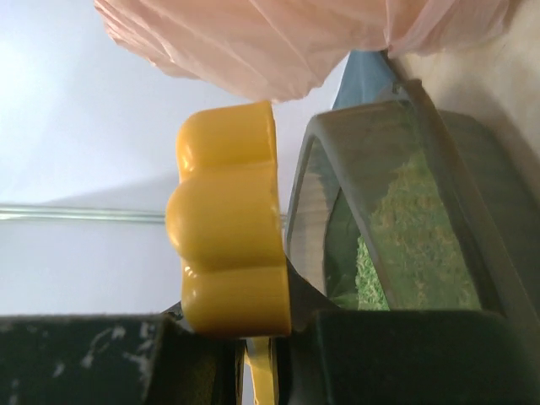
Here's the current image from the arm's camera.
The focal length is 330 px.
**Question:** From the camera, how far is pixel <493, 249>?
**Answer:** 12.7 cm

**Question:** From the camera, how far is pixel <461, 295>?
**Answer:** 12.9 cm

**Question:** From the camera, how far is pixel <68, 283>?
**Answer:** 88.0 cm

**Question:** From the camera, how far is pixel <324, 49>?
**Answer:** 20.7 cm

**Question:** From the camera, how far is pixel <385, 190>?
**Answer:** 16.2 cm

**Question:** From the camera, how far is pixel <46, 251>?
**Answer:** 91.5 cm

